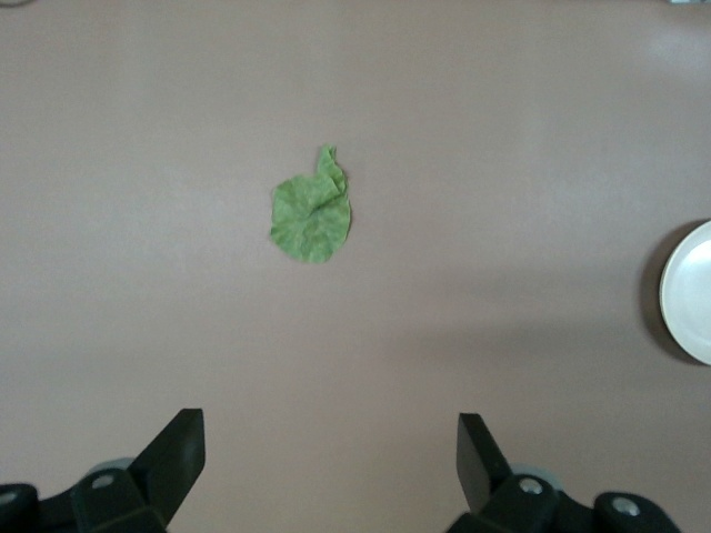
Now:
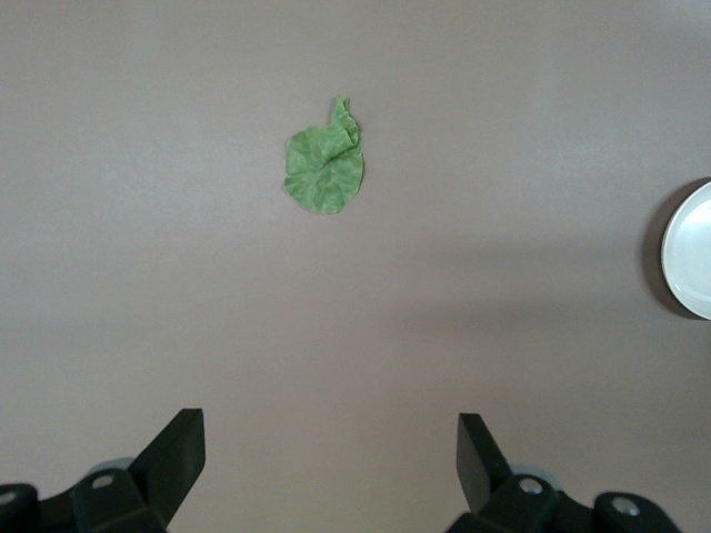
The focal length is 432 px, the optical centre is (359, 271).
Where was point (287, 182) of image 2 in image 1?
[273, 231]
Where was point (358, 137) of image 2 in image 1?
[345, 185]
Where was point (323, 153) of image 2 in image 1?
[310, 202]
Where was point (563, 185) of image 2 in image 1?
[555, 230]
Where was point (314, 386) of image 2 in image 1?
[303, 444]
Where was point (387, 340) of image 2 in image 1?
[379, 393]
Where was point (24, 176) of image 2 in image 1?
[5, 228]
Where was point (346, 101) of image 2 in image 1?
[332, 150]
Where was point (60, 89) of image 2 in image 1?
[45, 142]
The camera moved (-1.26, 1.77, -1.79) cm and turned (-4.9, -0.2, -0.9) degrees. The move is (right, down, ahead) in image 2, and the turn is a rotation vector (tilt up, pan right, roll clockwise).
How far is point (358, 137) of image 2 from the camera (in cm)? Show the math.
Same point in image 1: (345, 185)
Lens distortion: small
With the camera's turn undone = (345, 185) rotated by (4.9, 0.2, 0.9) degrees = (348, 146)
Shift in x = 348 - 358 = -10 px
Pixels from centre = 348 - 359 = -11 px
Depth = (focal length * move right - pixels from centre * move ahead) / shift = (432 * (-1.26) - (-11) * (-1.79)) / (-10) = (-544.32 - 19.69) / (-10) = -564.01 / (-10) = 56.4 cm
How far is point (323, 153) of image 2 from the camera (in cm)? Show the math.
Same point in image 1: (310, 202)
Lens distortion: small
With the camera's turn undone = (310, 202) rotated by (4.9, 0.2, 0.9) degrees = (312, 163)
Shift in x = 312 - 323 = -11 px
Pixels from centre = 312 - 359 = -47 px
Depth = (focal length * move right - pixels from centre * move ahead) / shift = (432 * (-1.26) - (-47) * (-1.79)) / (-11) = (-544.32 - 84.13) / (-11) = -628.45 / (-11) = 57.1 cm
